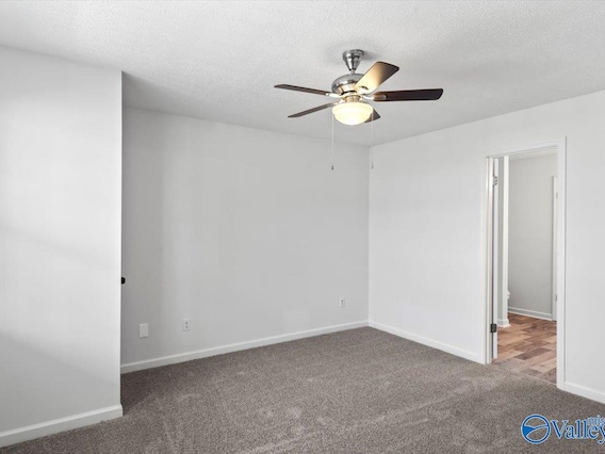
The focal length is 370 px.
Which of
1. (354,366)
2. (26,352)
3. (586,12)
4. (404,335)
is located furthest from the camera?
(404,335)

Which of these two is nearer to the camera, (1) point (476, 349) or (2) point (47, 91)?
(2) point (47, 91)

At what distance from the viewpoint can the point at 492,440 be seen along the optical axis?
2422 mm

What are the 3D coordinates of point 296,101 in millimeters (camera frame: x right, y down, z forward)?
(-55, -1093, 3254)

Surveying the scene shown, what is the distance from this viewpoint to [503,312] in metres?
5.21

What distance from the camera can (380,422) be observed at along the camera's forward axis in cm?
261

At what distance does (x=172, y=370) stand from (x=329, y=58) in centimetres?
299

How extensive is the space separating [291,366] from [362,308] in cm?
175

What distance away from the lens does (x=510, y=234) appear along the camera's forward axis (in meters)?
6.12

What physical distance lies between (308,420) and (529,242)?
4901mm

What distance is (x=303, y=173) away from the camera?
454 cm

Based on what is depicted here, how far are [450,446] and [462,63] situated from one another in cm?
245

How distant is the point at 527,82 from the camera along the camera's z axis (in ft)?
9.32

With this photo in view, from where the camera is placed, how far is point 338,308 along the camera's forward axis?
15.8 ft

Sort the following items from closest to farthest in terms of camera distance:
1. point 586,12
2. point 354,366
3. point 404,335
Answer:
point 586,12
point 354,366
point 404,335

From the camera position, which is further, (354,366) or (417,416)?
(354,366)

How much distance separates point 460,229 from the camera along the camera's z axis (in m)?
4.03

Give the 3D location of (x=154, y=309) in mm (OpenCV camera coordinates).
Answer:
(-1425, 796, 3545)

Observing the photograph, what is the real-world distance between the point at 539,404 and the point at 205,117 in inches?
151

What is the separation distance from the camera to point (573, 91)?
3017 millimetres

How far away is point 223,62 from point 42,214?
60.7 inches

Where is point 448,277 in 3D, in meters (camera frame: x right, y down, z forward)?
(1.60, 0.56, 4.15)

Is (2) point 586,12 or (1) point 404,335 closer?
(2) point 586,12
